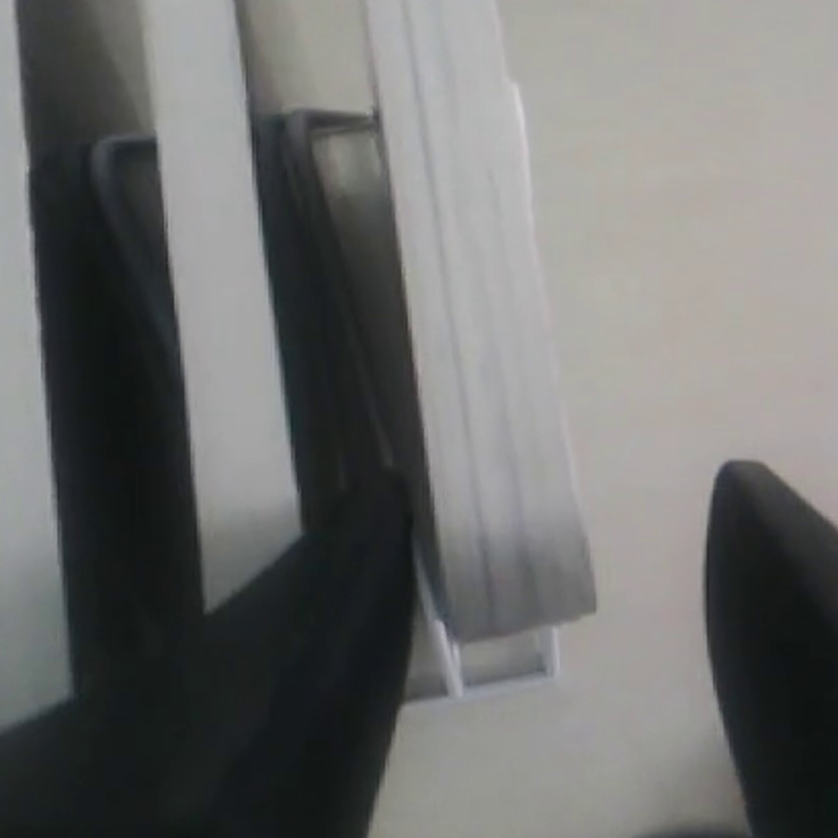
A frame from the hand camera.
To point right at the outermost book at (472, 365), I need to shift 11 mm to the left and 28 mm up.
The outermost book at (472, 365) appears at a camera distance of 111 mm.
